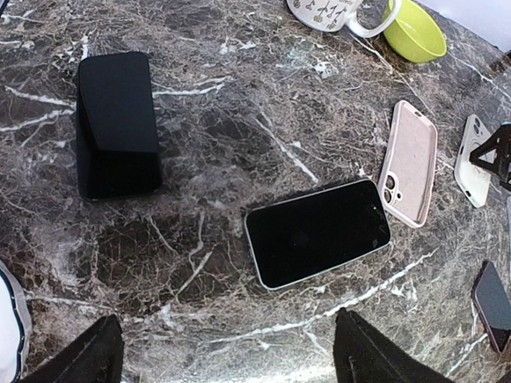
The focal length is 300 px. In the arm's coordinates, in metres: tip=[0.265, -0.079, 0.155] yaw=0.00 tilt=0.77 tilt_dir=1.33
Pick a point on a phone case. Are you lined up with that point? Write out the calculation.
Phone case: at (408, 169)
Spot straight below the gripper: (188, 297)
Error right in the image ≈ 0.249 m
Error up in the image ≈ 0.121 m
Image right, in the arm's axes = (cos(yaw), sin(yaw)) = (cos(0.00), sin(0.00)) = (1.000, 0.000)
Image up, in the arm's axes = (-sin(yaw), cos(yaw)) = (0.000, 1.000)
Move = error right * image right + error up * image up = 0.249 * (1.000, 0.000) + 0.121 * (0.000, 1.000) = (0.249, 0.121) m
Goal = tip + move = (0.265, -0.079) + (0.249, 0.121) = (0.514, 0.042) m
Length of the move = sqrt(0.249^2 + 0.121^2) = 0.277 m
Lined up (within 0.02 m)? 0.277 >= 0.02, so no
